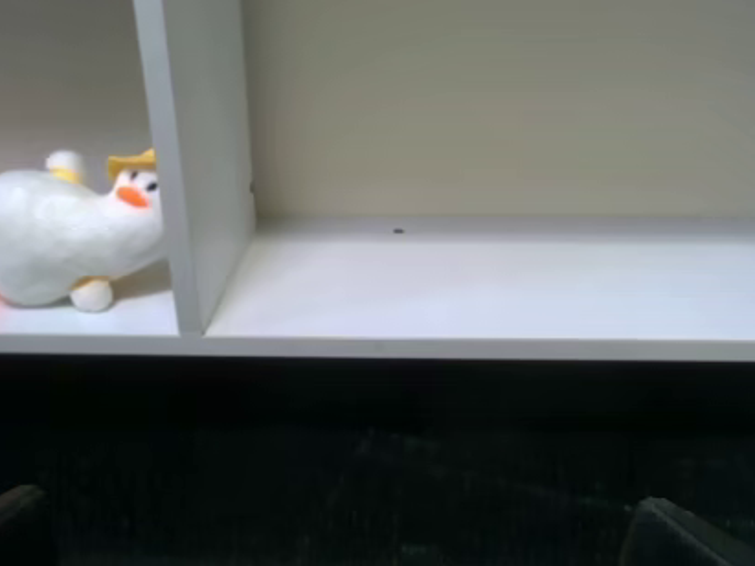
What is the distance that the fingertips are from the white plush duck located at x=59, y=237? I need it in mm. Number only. 286
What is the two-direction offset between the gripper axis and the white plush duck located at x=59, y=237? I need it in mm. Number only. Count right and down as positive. -158, 43
